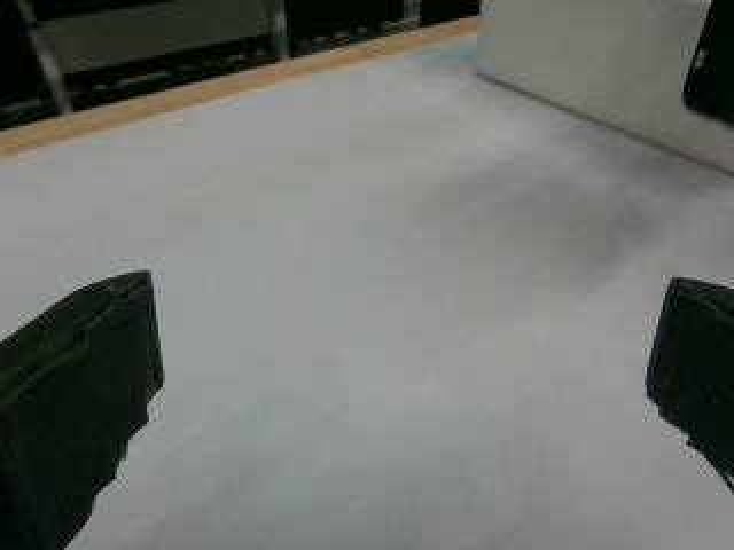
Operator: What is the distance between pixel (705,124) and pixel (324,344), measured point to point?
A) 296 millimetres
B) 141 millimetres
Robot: A
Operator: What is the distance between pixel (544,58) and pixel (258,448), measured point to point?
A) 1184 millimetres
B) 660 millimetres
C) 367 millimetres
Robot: C
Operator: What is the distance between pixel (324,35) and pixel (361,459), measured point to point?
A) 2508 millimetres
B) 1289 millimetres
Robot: A
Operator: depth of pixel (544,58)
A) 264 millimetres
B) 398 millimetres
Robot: B
